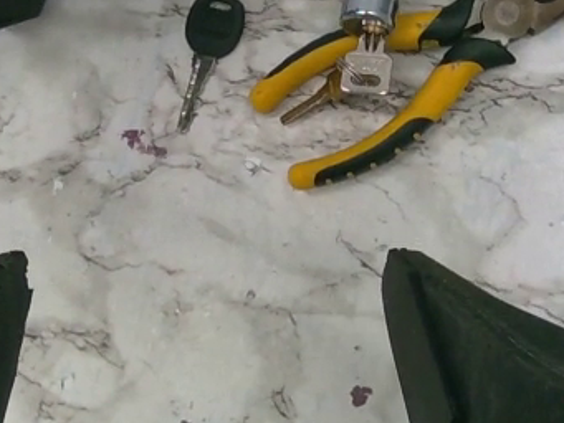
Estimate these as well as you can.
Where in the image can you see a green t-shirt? No green t-shirt in view, so I can't say.
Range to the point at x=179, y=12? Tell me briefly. Close to 11.6 inches.
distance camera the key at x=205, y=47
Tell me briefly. 11.2 inches.
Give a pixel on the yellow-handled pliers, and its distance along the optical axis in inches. x=454, y=86, 9.7 inches
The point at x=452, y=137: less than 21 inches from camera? yes
